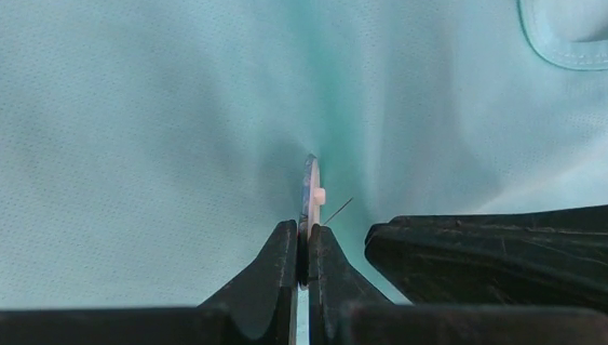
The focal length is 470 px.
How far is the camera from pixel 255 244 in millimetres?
167

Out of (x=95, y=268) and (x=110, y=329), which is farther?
(x=95, y=268)

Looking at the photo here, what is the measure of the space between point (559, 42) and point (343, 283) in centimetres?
16.3

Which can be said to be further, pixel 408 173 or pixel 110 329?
pixel 408 173

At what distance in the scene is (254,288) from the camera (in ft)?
0.304

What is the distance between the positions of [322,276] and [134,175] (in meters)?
0.078

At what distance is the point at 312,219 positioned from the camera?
14.4 cm

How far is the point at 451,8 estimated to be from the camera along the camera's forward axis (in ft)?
0.583

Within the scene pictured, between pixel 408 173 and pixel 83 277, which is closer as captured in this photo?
pixel 83 277

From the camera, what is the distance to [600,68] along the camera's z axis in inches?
8.09

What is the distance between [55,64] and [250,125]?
0.060m

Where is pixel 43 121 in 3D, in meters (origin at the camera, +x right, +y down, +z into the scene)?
(-0.076, -0.015, 0.136)

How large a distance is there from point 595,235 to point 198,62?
119 mm

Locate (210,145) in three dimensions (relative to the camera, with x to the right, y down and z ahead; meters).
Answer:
(-0.031, -0.009, 0.155)

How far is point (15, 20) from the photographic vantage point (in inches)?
5.08

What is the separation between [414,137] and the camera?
18.2cm

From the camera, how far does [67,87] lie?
137 millimetres

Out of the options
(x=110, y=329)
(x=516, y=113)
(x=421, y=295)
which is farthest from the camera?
(x=516, y=113)

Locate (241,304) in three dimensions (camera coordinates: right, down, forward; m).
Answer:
(-0.011, 0.024, 0.084)

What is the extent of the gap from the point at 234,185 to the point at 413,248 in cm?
6.6

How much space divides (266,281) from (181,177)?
69 millimetres

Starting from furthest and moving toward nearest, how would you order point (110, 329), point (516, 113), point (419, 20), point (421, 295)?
point (516, 113), point (419, 20), point (421, 295), point (110, 329)

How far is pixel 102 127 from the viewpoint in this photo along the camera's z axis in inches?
5.60
